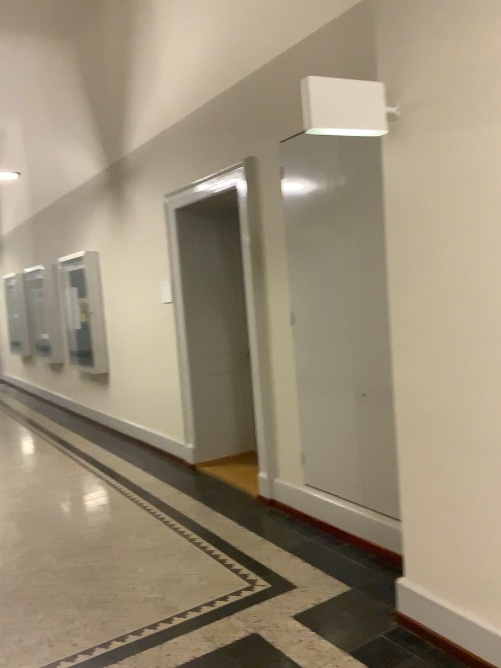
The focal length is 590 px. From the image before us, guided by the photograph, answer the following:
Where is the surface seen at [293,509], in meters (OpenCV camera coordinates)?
(0.30, 1.23, 4.14)

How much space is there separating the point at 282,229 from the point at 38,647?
277 cm

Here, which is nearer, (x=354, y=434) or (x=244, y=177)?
(x=354, y=434)

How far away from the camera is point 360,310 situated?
3.40 m

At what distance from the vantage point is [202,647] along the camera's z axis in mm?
2633

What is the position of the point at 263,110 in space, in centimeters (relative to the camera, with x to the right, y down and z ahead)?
(9, -153, 405)

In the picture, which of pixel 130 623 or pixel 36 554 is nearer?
pixel 130 623

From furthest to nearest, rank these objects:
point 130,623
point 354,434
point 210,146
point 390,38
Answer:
point 210,146 → point 354,434 → point 130,623 → point 390,38

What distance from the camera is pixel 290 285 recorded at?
401cm

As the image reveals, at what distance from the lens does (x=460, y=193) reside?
222cm

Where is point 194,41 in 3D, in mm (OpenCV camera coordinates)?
(-452, -2348, 4739)

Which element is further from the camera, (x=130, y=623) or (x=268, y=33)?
(x=268, y=33)

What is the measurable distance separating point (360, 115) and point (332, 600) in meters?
2.24

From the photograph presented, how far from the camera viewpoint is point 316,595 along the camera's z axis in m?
2.98

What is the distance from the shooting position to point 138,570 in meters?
3.42

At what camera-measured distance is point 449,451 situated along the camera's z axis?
2391 mm

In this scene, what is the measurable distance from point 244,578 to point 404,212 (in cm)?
209

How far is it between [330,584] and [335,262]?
1790mm

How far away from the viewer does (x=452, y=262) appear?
2.29 meters

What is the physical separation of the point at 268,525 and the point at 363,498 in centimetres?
71

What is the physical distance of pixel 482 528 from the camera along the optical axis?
229cm

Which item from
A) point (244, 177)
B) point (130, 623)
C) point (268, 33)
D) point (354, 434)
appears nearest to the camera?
point (130, 623)

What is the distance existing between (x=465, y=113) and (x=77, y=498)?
13.0ft
